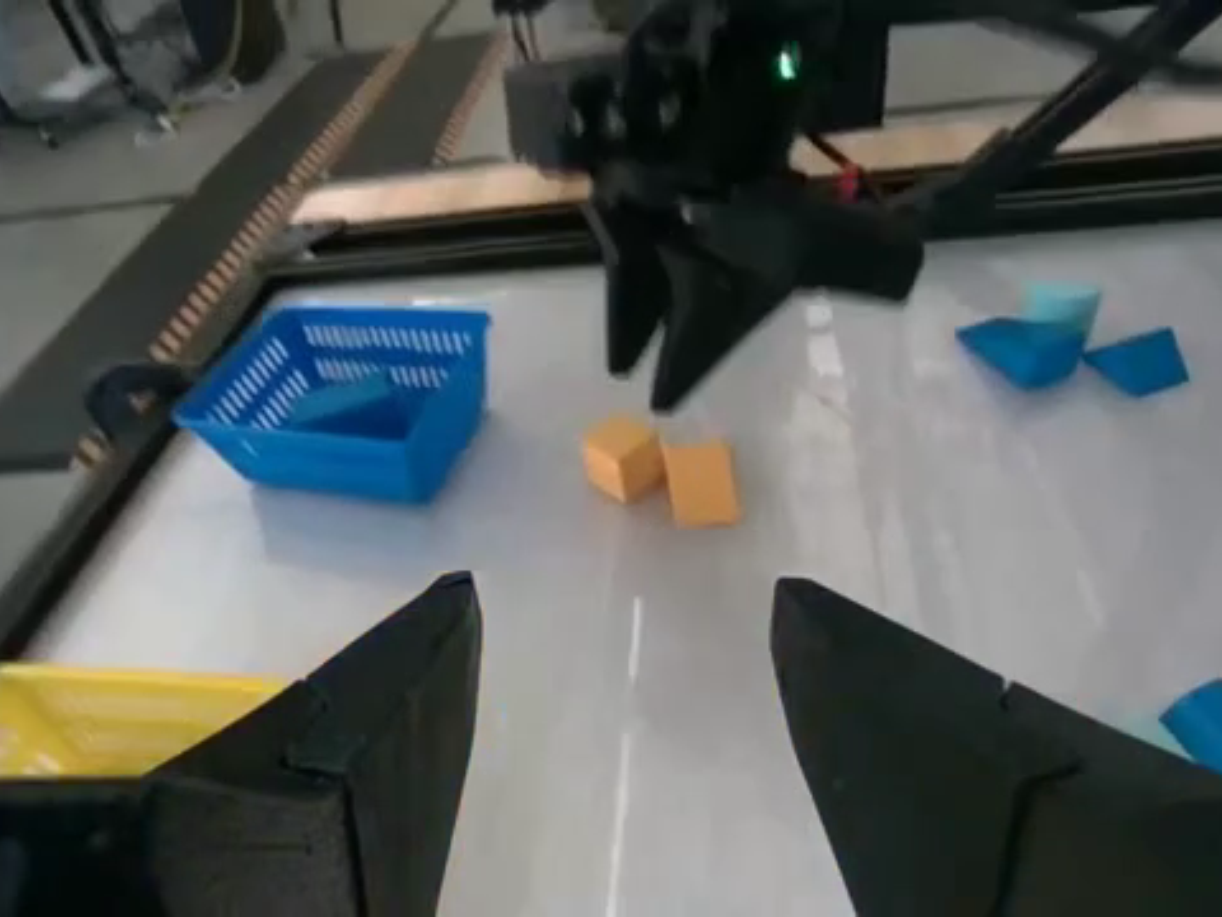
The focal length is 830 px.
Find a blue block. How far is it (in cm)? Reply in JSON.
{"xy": [1144, 368], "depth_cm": 40.7}
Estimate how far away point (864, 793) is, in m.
0.081
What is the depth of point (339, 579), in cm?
41.9
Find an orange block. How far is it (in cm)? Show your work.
Position in the image: (625, 462)
Edge pixels: (623, 416), (623, 500)
Size in the image = 500 − 416 = 84 px
Actual size ≈ 4.3 cm
Depth = focal length × actual size ÷ size in the image = 830 × 4.3 ÷ 84 = 42.5 cm
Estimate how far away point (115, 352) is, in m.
2.391
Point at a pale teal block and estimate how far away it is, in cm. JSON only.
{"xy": [1060, 304], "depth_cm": 44.2}
